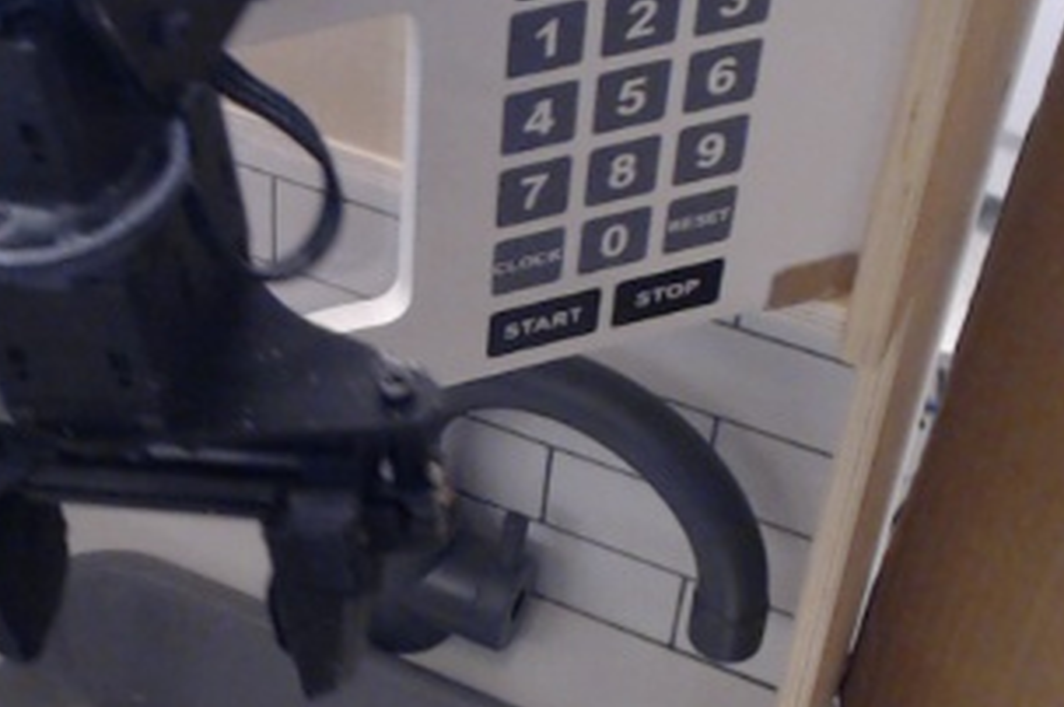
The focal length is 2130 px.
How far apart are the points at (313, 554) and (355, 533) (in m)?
0.007
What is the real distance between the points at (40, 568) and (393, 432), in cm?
9.0
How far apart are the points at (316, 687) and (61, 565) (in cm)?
5.7
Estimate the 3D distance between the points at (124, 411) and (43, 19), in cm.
7.4
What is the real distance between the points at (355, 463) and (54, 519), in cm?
7.9
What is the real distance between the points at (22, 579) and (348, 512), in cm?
7.3
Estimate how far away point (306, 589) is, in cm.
33.5
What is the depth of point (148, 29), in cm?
27.1
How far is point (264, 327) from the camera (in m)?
0.332
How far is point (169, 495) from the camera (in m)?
0.342
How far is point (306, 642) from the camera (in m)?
0.348
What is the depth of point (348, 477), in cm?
32.6
